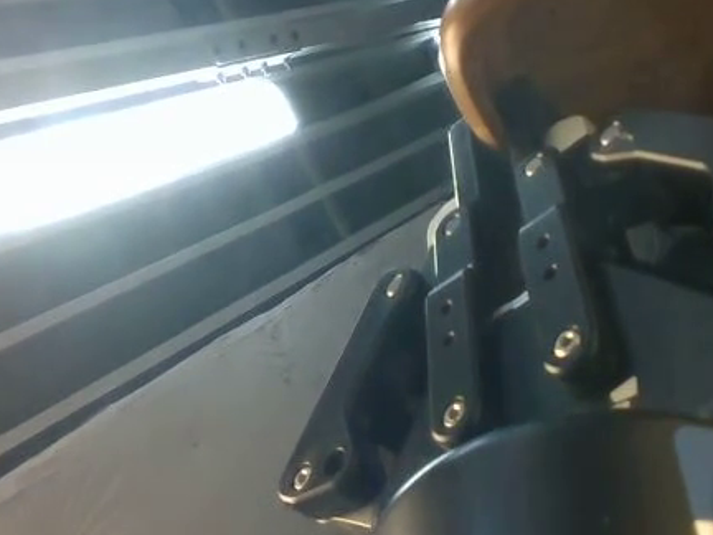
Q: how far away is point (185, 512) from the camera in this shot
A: 1899 mm
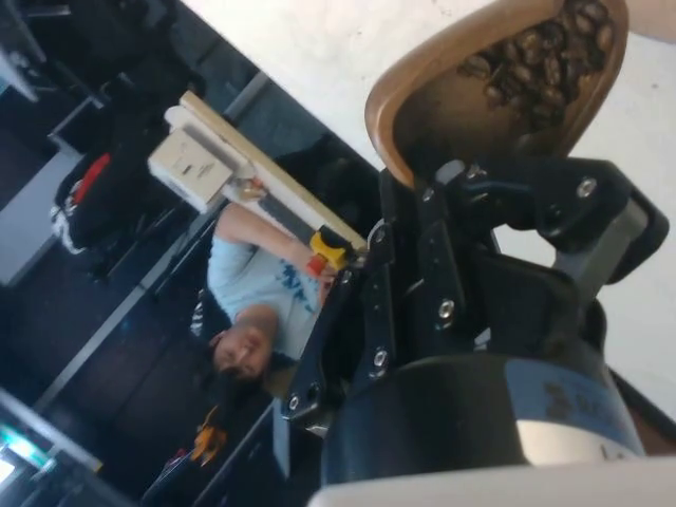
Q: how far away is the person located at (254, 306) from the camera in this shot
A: 1984 mm
